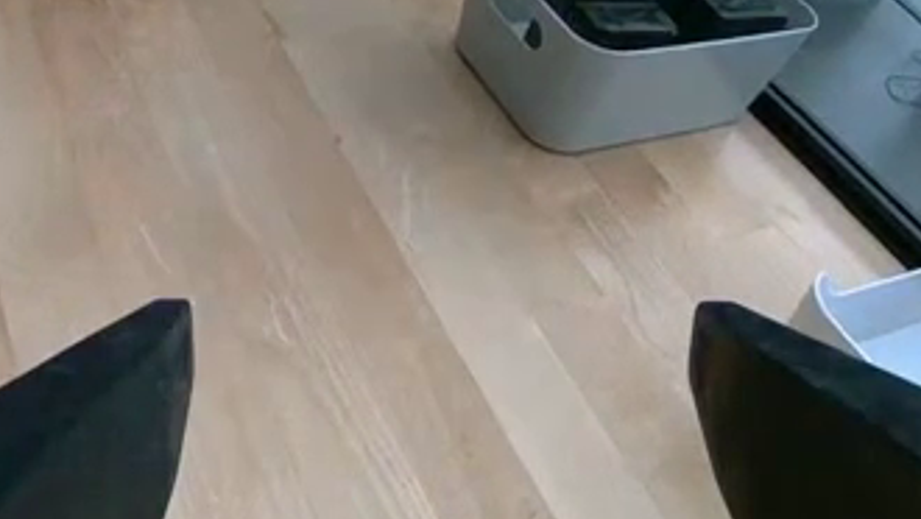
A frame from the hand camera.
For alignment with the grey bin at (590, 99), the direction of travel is right.
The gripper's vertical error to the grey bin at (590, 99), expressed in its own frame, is 3.2 in down.
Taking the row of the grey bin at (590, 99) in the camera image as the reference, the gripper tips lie below it.
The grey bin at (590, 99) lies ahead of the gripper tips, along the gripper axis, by 15.6 in.
